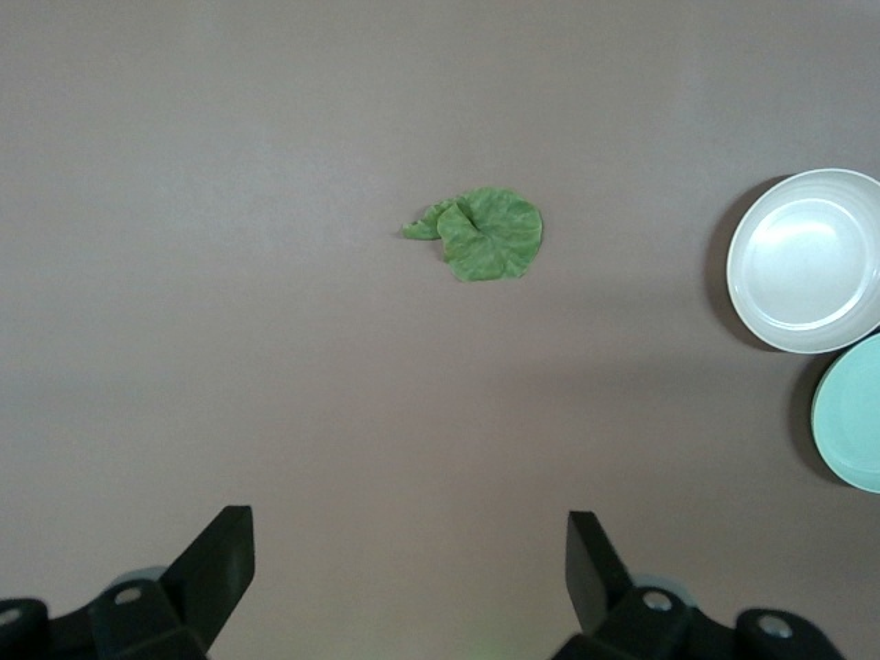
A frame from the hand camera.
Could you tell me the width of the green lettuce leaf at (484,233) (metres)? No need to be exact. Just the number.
0.12

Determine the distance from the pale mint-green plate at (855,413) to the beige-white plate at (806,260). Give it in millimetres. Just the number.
192

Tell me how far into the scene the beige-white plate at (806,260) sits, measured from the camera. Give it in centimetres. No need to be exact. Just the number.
58

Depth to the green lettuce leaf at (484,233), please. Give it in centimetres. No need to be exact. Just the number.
59

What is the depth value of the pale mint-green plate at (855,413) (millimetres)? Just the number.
613

